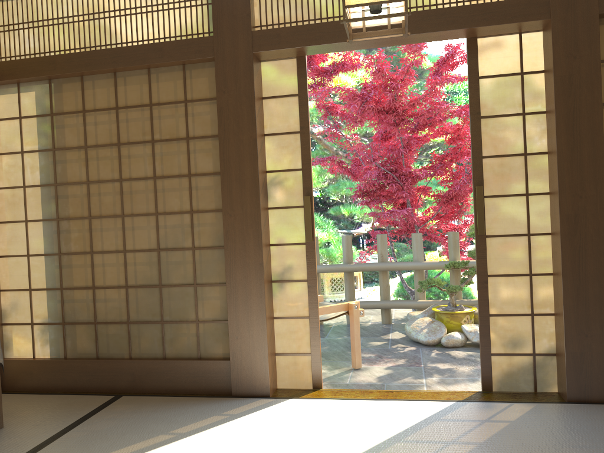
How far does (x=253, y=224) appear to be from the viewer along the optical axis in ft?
11.1

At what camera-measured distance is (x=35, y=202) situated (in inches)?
149

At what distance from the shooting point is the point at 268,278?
137 inches

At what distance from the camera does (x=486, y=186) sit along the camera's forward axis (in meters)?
3.30

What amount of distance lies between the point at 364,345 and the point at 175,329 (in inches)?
82.2

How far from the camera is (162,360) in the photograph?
358cm

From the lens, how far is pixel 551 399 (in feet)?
10.2

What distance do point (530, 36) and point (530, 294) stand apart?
5.23 ft

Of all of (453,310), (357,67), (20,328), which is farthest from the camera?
(357,67)

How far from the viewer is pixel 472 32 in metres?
3.19

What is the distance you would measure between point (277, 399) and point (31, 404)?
5.37 ft

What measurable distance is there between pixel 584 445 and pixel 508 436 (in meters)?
0.34

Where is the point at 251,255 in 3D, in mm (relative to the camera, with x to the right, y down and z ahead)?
(-327, 189, 3389)

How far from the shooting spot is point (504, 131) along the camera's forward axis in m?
3.27

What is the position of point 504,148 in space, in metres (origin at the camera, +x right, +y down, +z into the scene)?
(1.27, -0.49, 3.27)

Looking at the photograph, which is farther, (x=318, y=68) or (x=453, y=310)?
(x=318, y=68)

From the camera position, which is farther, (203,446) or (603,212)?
(603,212)

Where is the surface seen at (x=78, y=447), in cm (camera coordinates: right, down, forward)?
(-117, 116, 274)

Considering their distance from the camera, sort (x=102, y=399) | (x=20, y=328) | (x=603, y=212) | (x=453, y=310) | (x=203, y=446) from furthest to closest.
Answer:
1. (x=453, y=310)
2. (x=20, y=328)
3. (x=102, y=399)
4. (x=603, y=212)
5. (x=203, y=446)

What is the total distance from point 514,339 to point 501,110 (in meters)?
1.44

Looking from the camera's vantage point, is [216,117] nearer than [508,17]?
No

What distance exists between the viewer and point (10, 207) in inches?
151

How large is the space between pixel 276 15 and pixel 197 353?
7.59 feet
